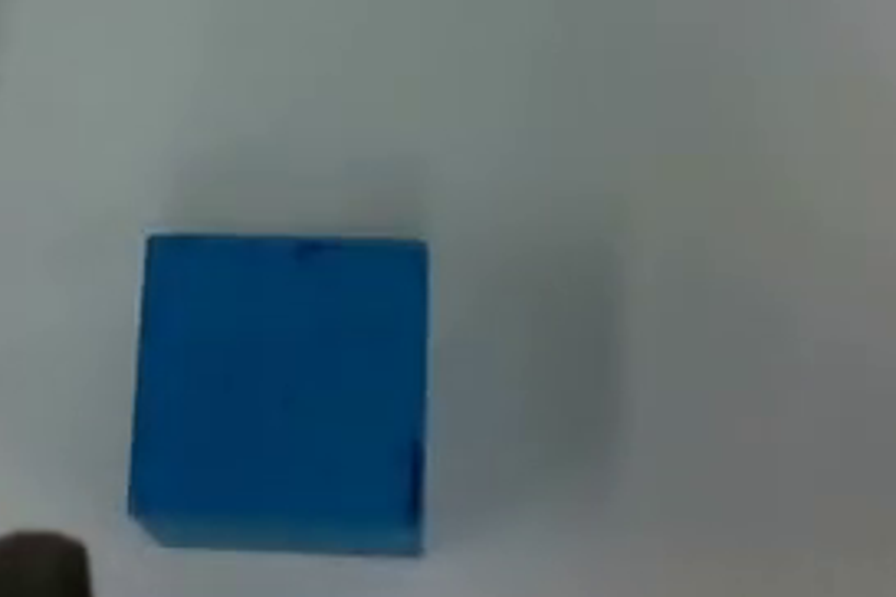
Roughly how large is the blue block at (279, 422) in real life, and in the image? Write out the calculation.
Physical size ≈ 5.5 cm
Opposite edges: (275, 550), (285, 238)
Apparent size = √((285 − 275)² + (550 − 238)²) = 312 px
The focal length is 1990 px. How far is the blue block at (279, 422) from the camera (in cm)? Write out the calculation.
Depth = focal length × physical size / apparent size = 1990 × 5.5 / 312 = 35.1 cm
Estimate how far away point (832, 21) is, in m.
0.407
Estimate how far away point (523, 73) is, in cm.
41.0
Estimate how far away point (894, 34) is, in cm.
40.5
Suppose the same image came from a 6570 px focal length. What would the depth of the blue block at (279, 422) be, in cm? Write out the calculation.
Depth = focal length × physical size / apparent size = 6570 × 5.5 / 312 = 115.8 cm
